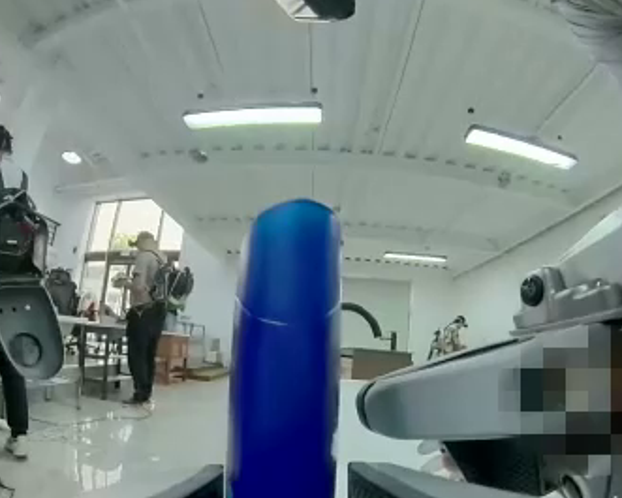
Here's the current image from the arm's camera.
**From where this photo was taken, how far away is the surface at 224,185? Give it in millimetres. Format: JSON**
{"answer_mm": 3937}

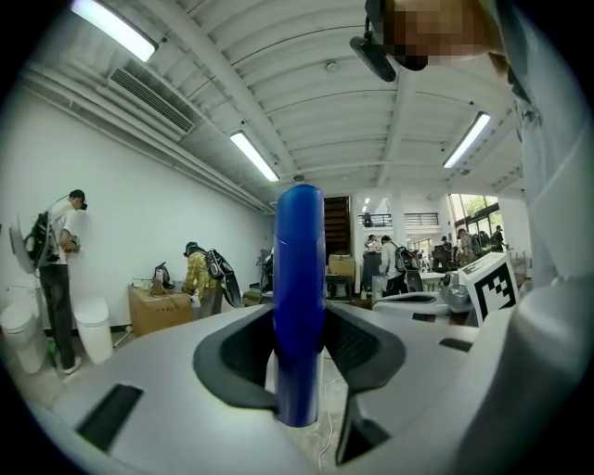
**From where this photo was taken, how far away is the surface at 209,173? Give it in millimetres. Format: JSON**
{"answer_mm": 2070}

